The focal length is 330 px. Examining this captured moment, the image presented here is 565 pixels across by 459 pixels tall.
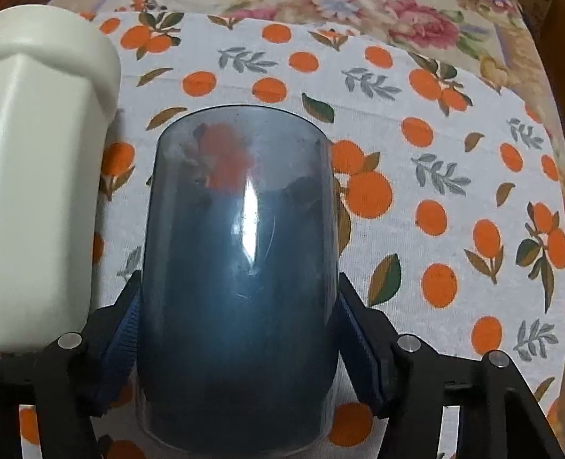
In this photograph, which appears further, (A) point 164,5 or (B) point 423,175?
(A) point 164,5

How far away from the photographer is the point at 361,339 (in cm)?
8.7

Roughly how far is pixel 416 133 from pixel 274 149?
118mm

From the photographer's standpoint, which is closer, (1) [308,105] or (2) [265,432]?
(2) [265,432]

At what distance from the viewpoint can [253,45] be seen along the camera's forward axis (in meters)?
0.189

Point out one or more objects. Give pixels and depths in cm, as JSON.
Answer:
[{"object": "dark blue translucent cup", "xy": [240, 297], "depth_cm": 8.1}, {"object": "orange-print tablecloth", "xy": [450, 169], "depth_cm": 16.7}]

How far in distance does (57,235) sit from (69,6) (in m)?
0.828

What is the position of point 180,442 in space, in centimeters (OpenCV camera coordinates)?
(-2.5, 6.0, 7.4)

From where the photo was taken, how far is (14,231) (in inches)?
3.01

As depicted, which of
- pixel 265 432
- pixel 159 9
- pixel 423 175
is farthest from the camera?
pixel 159 9

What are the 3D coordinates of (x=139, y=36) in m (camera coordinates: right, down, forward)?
(-0.100, -0.138, 0.189)

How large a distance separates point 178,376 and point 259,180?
0.058 m

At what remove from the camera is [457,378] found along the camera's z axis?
73mm

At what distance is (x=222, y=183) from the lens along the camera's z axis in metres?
0.088

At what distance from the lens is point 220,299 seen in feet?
0.265

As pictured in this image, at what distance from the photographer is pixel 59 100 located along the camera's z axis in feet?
0.302

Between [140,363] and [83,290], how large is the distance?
44 mm

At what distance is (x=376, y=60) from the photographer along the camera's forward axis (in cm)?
19.1
